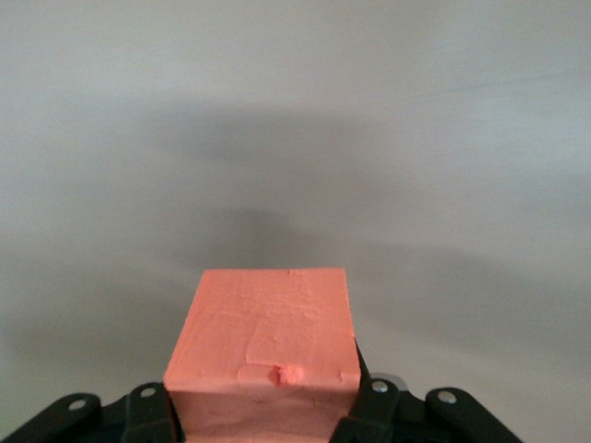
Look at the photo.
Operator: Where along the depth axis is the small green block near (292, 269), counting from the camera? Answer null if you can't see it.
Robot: null
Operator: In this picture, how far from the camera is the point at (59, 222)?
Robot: 13.2 inches.
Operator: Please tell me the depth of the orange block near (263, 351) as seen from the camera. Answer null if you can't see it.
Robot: 4.8 inches.
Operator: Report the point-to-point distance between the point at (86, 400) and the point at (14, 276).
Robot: 13.5 inches.
